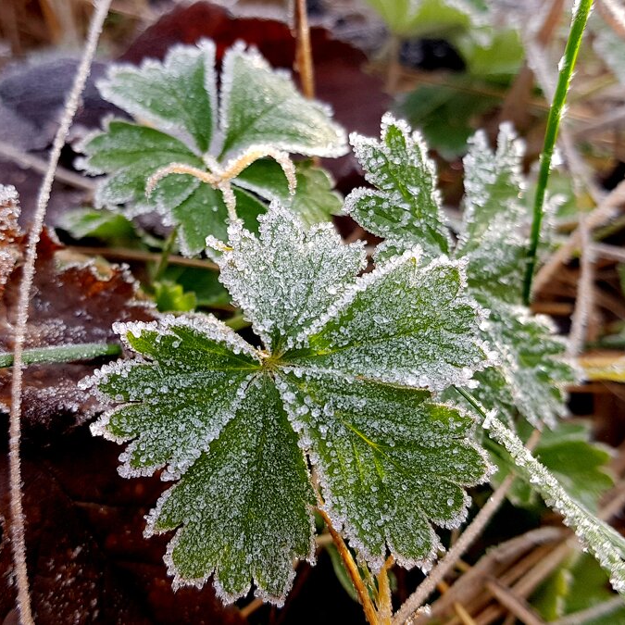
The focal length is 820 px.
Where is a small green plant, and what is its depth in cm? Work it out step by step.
Position in the image: (211, 143)
Endpoints: (86, 138), (344, 151)
Span in pixels = sqrt((344 - 86)^2 + (151 - 138)^2) = 258 px
Actual span: about 3.9 cm
Depth = focal length * actual span / span in pixels = 820 * 3.9 / 258 = 12.4 cm
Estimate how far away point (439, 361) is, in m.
0.097
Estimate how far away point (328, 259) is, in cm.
10.1
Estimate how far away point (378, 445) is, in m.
0.099
